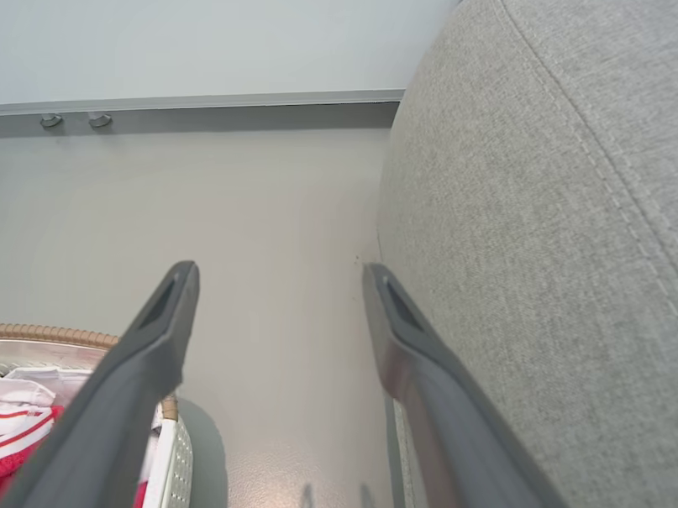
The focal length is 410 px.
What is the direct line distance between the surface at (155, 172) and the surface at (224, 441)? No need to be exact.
0.40 metres
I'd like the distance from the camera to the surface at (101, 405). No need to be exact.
0.06 metres
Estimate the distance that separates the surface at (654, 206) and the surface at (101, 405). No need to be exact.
0.16 metres
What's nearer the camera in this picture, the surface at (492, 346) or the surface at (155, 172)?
the surface at (492, 346)
